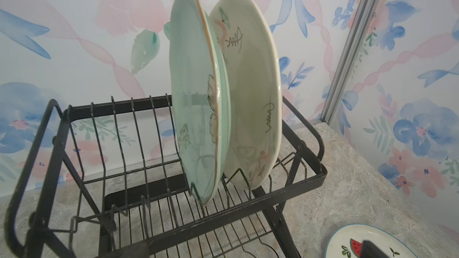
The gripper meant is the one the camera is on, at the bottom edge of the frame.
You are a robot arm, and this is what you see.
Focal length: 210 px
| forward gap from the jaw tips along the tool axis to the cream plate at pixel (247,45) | 15.7 cm |
